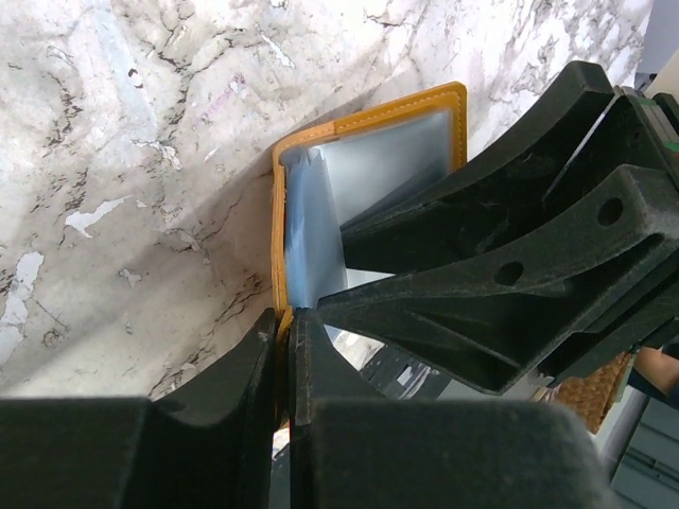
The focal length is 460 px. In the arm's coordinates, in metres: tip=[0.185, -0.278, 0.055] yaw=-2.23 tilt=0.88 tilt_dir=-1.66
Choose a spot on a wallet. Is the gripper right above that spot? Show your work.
Wallet: at (388, 148)
Where the gripper would land: (206, 272)
Offset right in the picture ≈ 0.074 m
Offset up in the picture ≈ 0.041 m
Picture right, in the arm's axes = (cos(yaw), sin(yaw)) = (cos(-2.23), sin(-2.23)) = (-0.612, -0.790)
Picture up, in the arm's axes = (-sin(yaw), cos(yaw)) = (0.790, -0.612)
Move = offset right × picture right + offset up × picture up = 0.074 × (-0.612, -0.790) + 0.041 × (0.790, -0.612) = (-0.013, -0.084) m
Goal = tip + move = (0.185, -0.278) + (-0.013, -0.084) = (0.172, -0.362) m
Distance to move = √((-0.013)² + (-0.084)²) = 0.085 m
Lined up (within 0.02 m)? 0.085 ≥ 0.02, so no
